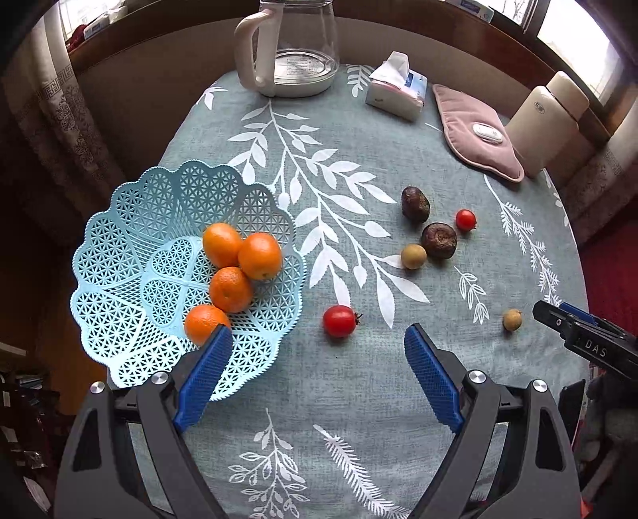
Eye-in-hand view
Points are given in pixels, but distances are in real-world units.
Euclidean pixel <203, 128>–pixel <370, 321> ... 332 mm.
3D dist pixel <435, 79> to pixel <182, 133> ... 577 mm.
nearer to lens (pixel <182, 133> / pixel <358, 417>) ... Pixel <358, 417>.
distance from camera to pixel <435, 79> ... 431 mm.
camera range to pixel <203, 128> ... 287 mm.
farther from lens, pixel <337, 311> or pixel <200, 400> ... Pixel <337, 311>.
